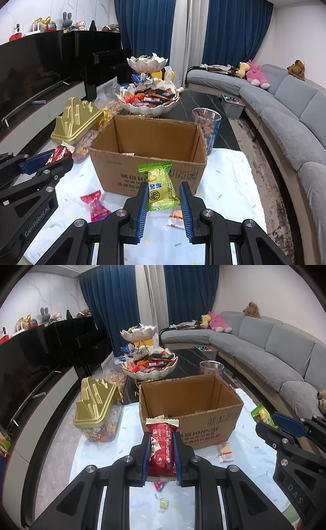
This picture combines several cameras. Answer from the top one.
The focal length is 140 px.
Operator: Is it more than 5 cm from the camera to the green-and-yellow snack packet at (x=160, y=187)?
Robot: yes
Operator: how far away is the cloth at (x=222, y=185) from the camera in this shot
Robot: around 37.3 cm
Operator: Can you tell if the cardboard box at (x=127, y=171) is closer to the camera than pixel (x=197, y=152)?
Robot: yes
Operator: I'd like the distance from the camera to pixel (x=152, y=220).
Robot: around 28.3 cm
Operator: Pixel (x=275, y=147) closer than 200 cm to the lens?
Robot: yes
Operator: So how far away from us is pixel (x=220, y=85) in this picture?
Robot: around 174.2 cm
